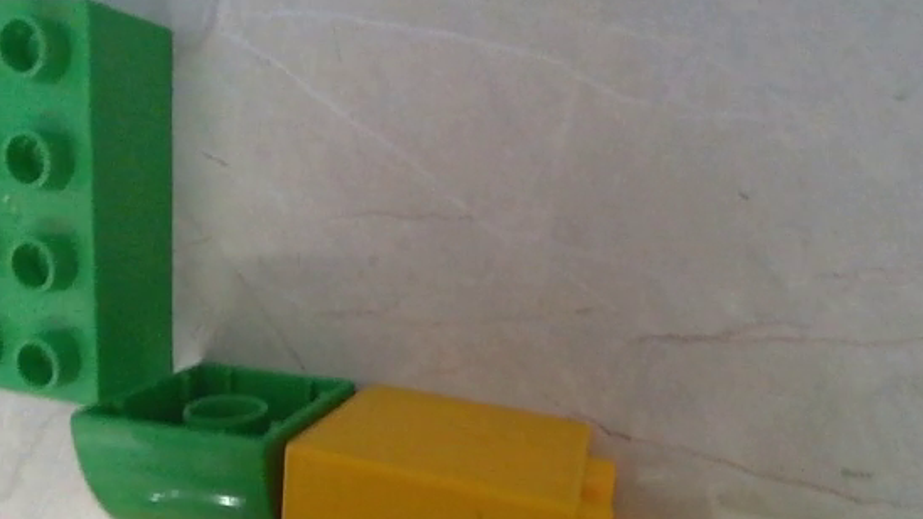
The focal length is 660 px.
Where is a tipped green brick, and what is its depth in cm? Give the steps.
Pixel: (202, 450)
Edges: (73, 416), (282, 465)
Size in pixels = √((282 - 73)² + (465 - 416)²) = 215 px
Physical size ≈ 3.2 cm
Distance = focal length × physical size / size in pixels = 660 × 3.2 / 215 = 9.8 cm
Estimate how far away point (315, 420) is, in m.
0.103
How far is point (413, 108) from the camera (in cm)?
10.6
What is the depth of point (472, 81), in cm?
10.3
